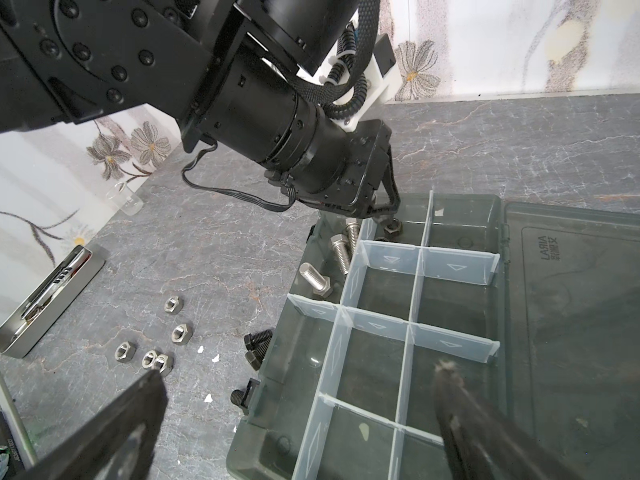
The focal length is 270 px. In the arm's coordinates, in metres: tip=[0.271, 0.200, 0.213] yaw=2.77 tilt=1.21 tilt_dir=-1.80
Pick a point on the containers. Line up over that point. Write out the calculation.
Containers: pixel (263, 436)
Going straight down, the gripper lands at: (378, 449)
Error right in the image: about -0.107 m
Error up in the image: about 0.011 m
Image right, in the arm's axes = (cos(yaw), sin(yaw)) = (cos(2.77), sin(2.77)) = (-0.932, 0.363)
Image up, in the arm's axes = (-sin(yaw), cos(yaw)) = (-0.363, -0.932)
Move = error right * image right + error up * image up = -0.107 * (-0.932, 0.363) + 0.011 * (-0.363, -0.932) = (0.096, -0.049) m
New position = tip + move = (0.271, 0.200) + (0.096, -0.049) = (0.367, 0.151) m
Distance to move = sqrt(0.096^2 + (-0.049)^2) = 0.108 m
Lined up to begin with (within 0.02 m)? 0.108 >= 0.02, so no
